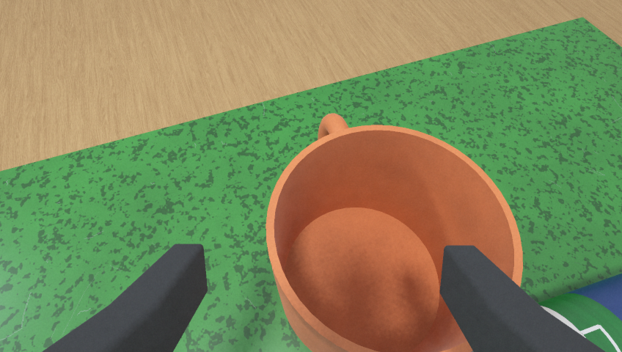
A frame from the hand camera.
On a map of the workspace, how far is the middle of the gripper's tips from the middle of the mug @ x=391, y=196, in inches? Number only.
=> 1.4
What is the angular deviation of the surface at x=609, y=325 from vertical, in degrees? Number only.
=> 75
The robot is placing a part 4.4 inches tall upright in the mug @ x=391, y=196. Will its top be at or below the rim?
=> No.
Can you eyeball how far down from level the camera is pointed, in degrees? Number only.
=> 59
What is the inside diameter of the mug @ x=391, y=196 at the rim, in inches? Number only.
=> 3.4
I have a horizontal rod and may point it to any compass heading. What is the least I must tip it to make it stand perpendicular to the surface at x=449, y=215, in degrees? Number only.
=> 0
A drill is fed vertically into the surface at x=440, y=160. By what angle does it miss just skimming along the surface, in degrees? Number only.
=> 0
